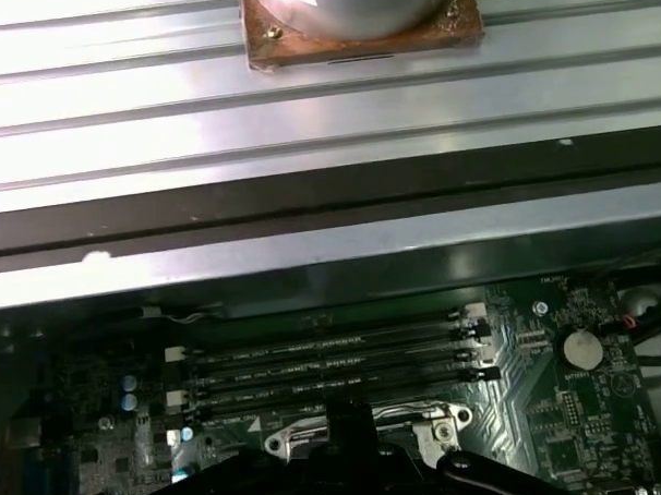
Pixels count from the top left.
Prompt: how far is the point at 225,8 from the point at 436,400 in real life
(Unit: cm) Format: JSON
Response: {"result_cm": 28.5}

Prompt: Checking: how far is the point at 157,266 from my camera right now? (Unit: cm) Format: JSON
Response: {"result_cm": 8.0}

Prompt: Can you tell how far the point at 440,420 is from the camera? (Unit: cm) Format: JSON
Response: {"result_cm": 21.0}

